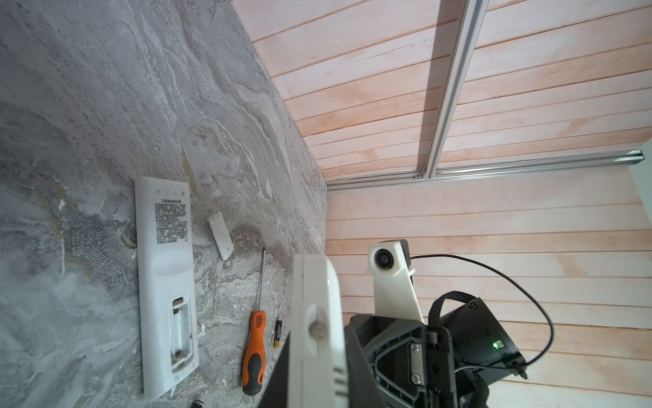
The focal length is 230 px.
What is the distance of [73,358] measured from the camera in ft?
0.521

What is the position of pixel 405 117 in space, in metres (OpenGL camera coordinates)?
(0.236, 0.238, -0.622)

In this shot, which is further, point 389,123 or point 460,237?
point 460,237

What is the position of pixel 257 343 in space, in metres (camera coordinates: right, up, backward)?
(-0.091, -0.186, -0.341)

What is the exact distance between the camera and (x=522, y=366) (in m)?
0.232

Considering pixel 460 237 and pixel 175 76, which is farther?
pixel 460 237

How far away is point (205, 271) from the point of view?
27.8 cm

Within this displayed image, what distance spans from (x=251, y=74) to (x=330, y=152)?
0.391 meters

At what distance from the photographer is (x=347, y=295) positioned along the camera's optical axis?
0.803 m

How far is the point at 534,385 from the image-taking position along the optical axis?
23.79 inches

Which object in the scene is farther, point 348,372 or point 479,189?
point 479,189

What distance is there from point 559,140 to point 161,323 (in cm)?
100.9

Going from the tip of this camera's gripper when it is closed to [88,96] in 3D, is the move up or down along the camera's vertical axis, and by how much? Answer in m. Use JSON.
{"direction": "up", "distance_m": 0.134}

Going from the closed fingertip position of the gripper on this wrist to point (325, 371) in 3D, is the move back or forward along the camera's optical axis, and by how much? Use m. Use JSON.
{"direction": "back", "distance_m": 0.033}

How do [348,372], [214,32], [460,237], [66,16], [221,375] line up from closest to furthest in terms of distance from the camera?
[348,372]
[66,16]
[221,375]
[214,32]
[460,237]

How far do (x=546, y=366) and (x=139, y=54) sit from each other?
102.1cm

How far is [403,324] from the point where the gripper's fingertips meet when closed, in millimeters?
143

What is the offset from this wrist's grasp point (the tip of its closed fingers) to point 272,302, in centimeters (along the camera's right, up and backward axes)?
(-8.6, -11.0, -33.6)

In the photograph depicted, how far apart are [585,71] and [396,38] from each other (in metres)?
0.421

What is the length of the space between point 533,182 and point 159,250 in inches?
39.96

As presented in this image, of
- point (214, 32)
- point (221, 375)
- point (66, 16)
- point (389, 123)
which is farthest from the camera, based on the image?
point (389, 123)

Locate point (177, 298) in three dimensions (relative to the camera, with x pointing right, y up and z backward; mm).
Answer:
(-136, -79, -219)

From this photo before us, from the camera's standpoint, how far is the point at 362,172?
2.854 ft

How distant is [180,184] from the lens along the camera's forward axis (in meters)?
0.231

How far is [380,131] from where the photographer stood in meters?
0.673

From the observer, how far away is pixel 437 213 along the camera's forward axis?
804mm

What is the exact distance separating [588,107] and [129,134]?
0.932m
